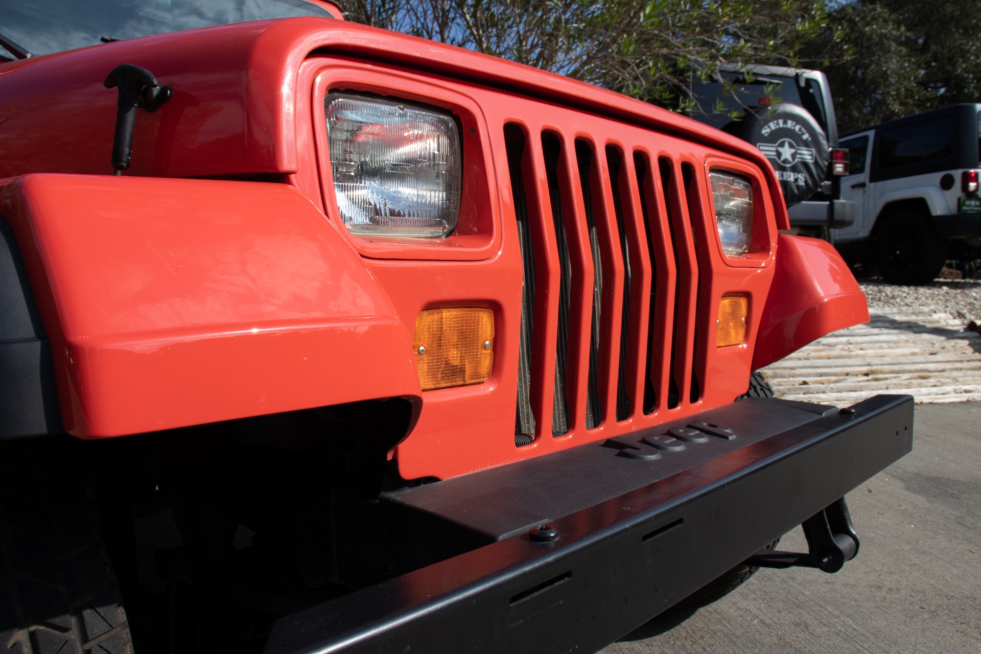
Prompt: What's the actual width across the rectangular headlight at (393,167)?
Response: 0.18 m

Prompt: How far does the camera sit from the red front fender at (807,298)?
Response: 1.71 m

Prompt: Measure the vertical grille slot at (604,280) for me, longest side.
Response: 0.41 m

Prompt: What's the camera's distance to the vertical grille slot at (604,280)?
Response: 1.42 m

